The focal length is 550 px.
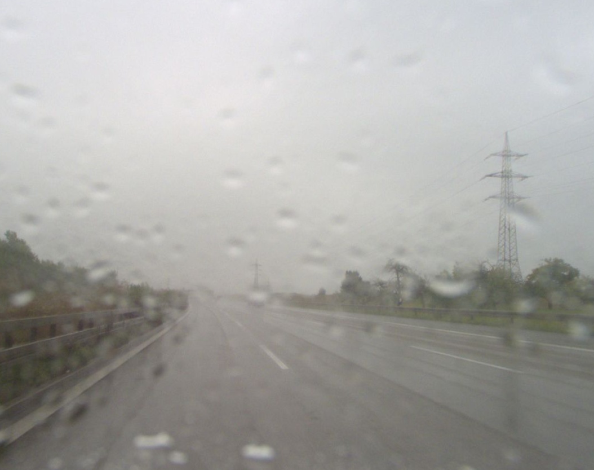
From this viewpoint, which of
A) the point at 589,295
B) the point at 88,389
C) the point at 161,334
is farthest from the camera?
the point at 589,295

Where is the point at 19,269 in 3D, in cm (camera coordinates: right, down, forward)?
(-655, 79, 1189)

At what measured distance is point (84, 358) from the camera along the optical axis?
36.6 ft

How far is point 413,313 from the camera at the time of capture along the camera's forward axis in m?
39.3

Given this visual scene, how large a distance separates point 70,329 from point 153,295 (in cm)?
1488

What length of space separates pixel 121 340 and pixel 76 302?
7.89 feet

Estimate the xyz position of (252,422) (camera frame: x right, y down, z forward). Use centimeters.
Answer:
(-60, 232, 661)

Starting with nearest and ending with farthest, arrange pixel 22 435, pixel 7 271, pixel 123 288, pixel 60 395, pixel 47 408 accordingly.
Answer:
1. pixel 22 435
2. pixel 47 408
3. pixel 60 395
4. pixel 7 271
5. pixel 123 288

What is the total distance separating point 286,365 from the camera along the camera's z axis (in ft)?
40.2

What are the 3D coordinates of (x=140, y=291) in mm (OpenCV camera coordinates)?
(-7682, 2700, 25218)

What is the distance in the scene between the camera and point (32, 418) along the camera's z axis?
6.44 m

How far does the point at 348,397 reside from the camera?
26.9 ft

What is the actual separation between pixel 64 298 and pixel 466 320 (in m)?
22.5

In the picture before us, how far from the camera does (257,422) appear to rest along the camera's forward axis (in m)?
6.64

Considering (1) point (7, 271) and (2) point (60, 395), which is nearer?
(2) point (60, 395)

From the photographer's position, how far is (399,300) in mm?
42228

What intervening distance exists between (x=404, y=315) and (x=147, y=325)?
22.2 metres

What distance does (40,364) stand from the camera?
31.4 ft

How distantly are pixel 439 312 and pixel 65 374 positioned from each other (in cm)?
2884

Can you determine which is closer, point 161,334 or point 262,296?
point 161,334

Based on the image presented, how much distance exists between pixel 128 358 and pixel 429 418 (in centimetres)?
913

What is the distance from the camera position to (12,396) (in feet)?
23.4

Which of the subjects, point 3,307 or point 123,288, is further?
point 123,288
